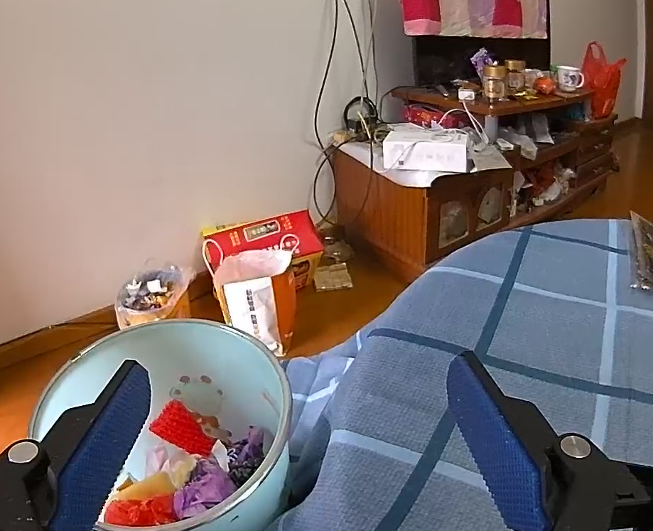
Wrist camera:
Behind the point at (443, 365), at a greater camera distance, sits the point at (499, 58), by 126.8 cm.
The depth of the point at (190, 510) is 28.7 cm.
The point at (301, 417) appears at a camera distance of 43.5 cm.
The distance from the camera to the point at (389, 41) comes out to 147.2 cm.
